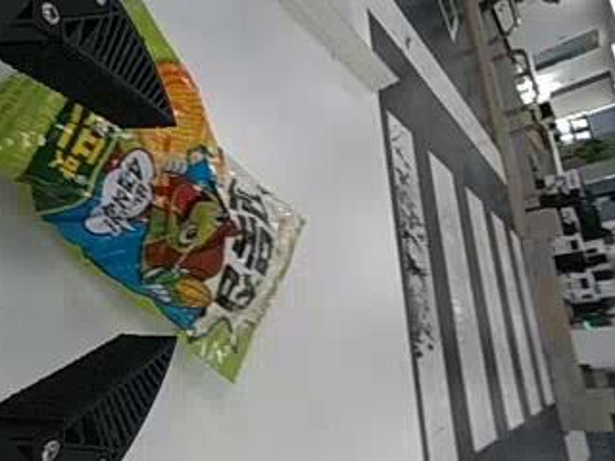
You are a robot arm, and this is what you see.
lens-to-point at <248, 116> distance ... 43.3 cm.
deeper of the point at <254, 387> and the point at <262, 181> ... The point at <262, 181>.
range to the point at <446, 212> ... 340.5 cm.
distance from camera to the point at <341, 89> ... 62.1 cm.
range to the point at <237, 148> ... 40.5 cm.
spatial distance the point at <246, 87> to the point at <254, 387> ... 29.9 cm.
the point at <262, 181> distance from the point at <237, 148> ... 4.1 cm.
